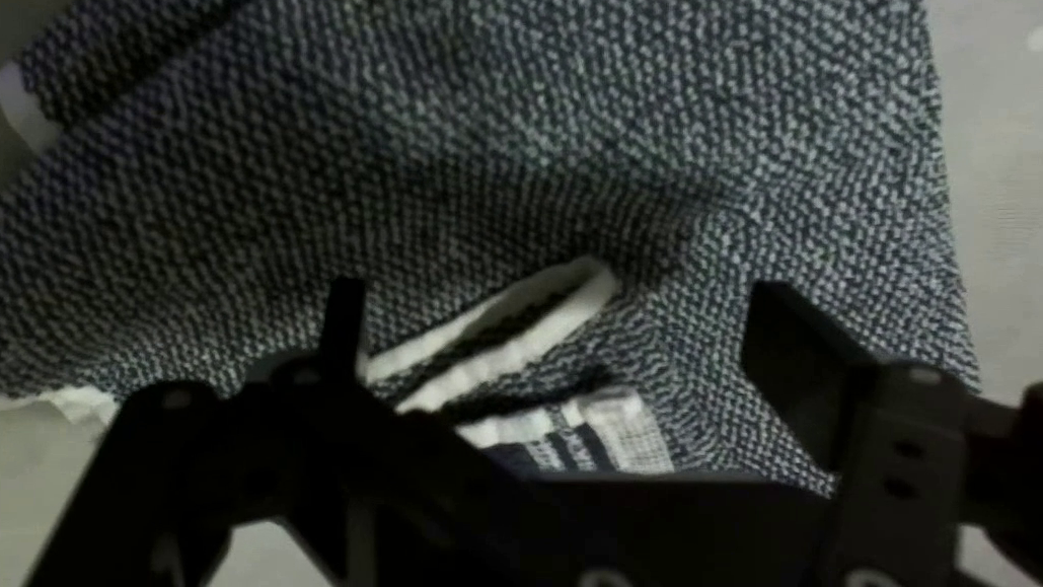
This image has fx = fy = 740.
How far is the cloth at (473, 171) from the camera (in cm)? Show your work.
Actual span ≈ 20.8 cm
Edges: (26, 171), (943, 171)
Span in pixels = 943 - 26 = 917 px
Distance from the camera = focal length * actual span / span in pixels = 740 * 20.8 / 917 = 16.8 cm
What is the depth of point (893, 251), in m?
0.186
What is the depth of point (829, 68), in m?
0.162
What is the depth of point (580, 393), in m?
0.192
